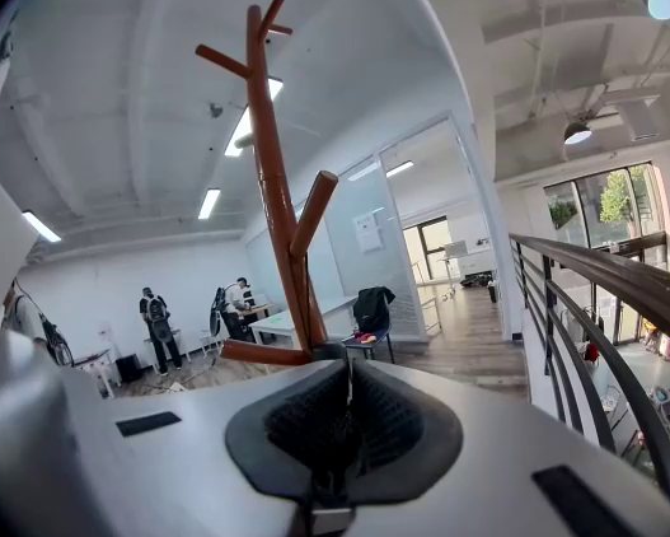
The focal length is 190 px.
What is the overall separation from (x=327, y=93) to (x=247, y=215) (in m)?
3.826

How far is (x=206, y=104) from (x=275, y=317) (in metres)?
3.242

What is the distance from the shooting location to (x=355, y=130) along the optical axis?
7.743ft

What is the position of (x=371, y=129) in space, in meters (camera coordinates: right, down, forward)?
(0.466, -1.858, 2.195)

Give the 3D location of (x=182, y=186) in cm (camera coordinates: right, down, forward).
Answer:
(-352.6, -183.7, 362.6)

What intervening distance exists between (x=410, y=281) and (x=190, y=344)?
5200 millimetres

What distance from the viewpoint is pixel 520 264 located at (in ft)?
5.651

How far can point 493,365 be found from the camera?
1.324 meters

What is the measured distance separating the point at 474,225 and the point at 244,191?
584.5cm

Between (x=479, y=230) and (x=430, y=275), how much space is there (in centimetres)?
192.2

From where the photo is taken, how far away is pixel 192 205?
4.356 meters

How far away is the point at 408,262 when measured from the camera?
7.292 ft

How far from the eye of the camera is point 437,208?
4.416 meters

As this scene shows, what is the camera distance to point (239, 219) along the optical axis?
5.506 metres

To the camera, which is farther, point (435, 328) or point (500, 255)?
point (435, 328)

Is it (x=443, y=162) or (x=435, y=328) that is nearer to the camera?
(x=435, y=328)

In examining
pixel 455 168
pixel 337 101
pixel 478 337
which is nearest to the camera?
pixel 478 337

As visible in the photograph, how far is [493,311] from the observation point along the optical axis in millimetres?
2317

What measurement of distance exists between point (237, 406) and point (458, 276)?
17.715ft

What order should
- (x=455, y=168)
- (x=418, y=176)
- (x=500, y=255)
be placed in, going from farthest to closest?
(x=418, y=176), (x=455, y=168), (x=500, y=255)

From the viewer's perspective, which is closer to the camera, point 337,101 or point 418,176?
point 337,101

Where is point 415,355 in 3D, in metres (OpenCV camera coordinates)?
(0.921, 1.027, 2.037)

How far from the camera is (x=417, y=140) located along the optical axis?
1.968m
